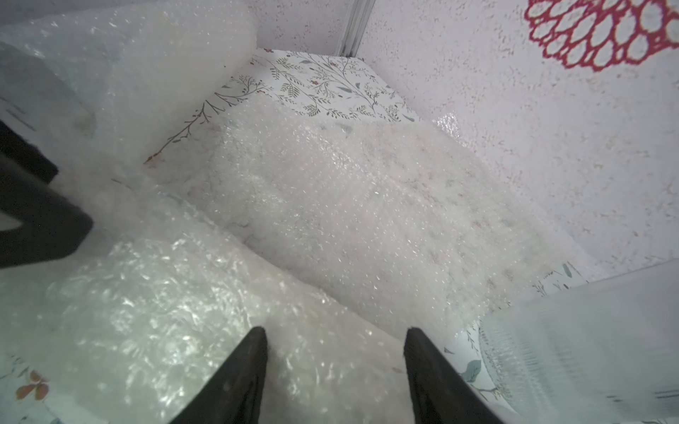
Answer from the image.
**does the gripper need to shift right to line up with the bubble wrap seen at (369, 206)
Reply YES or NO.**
YES

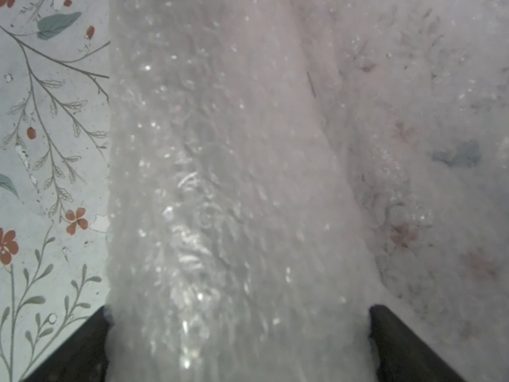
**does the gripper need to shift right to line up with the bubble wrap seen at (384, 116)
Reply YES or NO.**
YES

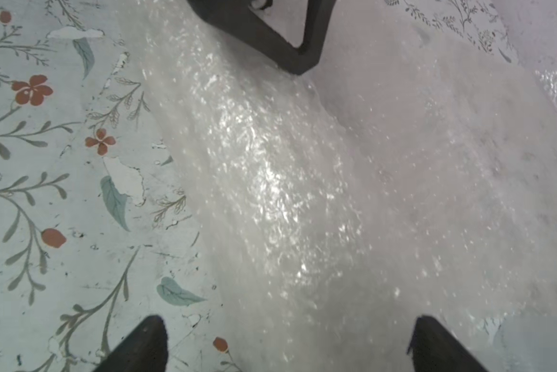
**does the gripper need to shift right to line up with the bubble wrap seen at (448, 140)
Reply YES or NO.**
YES

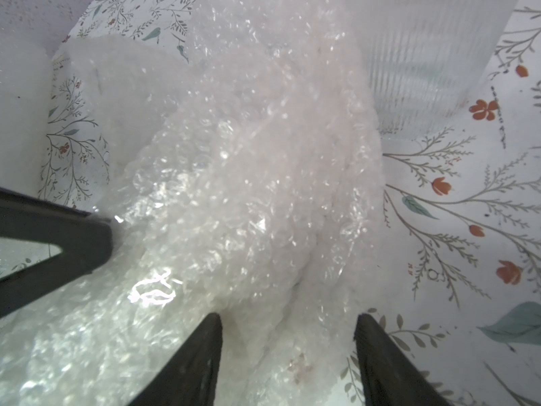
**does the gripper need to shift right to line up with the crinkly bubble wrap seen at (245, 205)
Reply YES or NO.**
NO

